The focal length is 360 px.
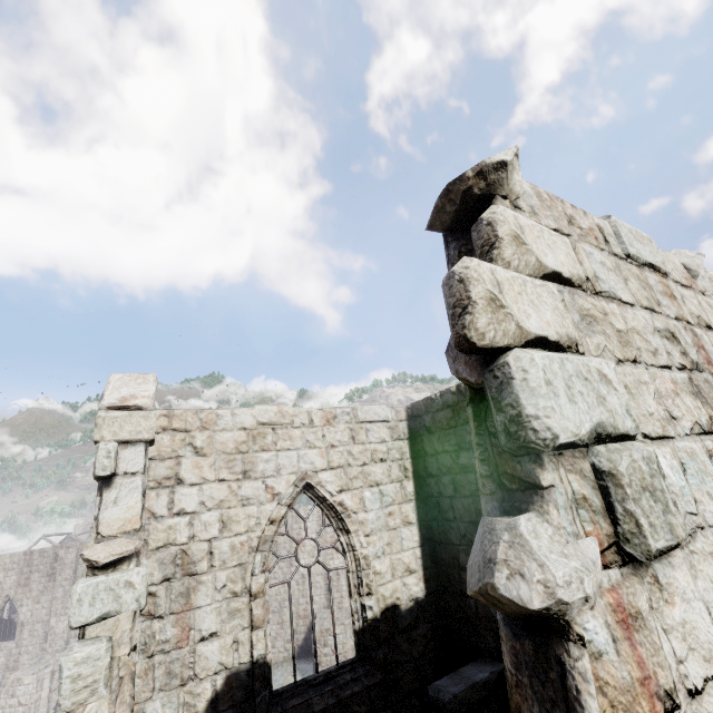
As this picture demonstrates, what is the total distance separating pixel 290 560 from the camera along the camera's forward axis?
1065 inches

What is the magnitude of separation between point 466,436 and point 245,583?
4389 millimetres

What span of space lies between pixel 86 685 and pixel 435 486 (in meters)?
5.81

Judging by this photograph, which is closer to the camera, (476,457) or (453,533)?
(476,457)

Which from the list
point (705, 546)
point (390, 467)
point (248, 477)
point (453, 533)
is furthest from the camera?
point (390, 467)

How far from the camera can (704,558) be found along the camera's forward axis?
1.56m

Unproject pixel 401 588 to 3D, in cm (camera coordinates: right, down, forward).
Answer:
(83, 429, 659)

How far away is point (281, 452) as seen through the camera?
643 cm

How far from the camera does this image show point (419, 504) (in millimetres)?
7461

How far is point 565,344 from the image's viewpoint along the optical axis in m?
1.60

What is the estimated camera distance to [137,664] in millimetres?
4512

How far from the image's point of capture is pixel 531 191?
2.17 meters

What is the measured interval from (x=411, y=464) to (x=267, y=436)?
3.22 meters

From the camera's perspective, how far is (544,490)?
127cm

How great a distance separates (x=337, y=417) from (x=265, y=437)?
152 centimetres

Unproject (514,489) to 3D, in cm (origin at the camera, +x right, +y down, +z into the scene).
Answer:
(63, 53, 142)

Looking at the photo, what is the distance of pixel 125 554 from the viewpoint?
134 inches

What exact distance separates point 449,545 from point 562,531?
6501mm

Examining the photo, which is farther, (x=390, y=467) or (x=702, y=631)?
(x=390, y=467)

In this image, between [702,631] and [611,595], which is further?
[702,631]

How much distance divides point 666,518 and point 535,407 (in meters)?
0.70

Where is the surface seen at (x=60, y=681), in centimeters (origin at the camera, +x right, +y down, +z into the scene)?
(-227, 250, 274)

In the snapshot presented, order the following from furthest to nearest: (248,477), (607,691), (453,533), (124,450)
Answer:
(453,533)
(248,477)
(124,450)
(607,691)
